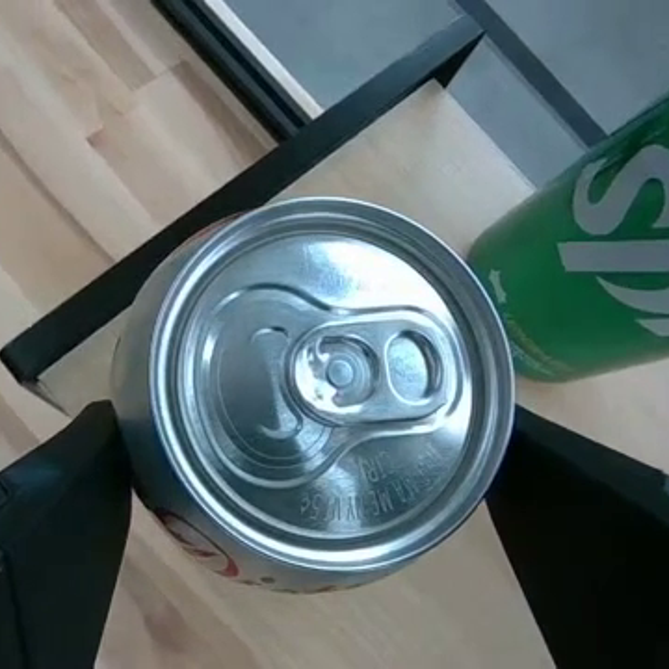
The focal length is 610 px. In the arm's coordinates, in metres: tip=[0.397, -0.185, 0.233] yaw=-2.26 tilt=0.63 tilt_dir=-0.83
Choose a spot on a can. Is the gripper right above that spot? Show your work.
Can: pixel (314, 380)
Going straight down, the gripper lands at: (325, 431)
Offset right in the image ≈ -0.007 m
Offset up in the image ≈ 0.004 m
Image right, in the arm's axes = (cos(yaw), sin(yaw)) = (cos(-2.26), sin(-2.26)) = (-0.636, -0.772)
Image up, in the arm's axes = (-sin(yaw), cos(yaw)) = (0.772, -0.636)
Move = offset right * image right + offset up * image up = -0.007 * (-0.636, -0.772) + 0.004 * (0.772, -0.636) = (0.008, 0.003) m
Goal = tip + move = (0.397, -0.185) + (0.008, 0.003) = (0.405, -0.182) m
Distance to move = sqrt(0.008^2 + 0.003^2) = 0.009 m
Lined up (within 0.02 m)? 0.009 < 0.02, so yes
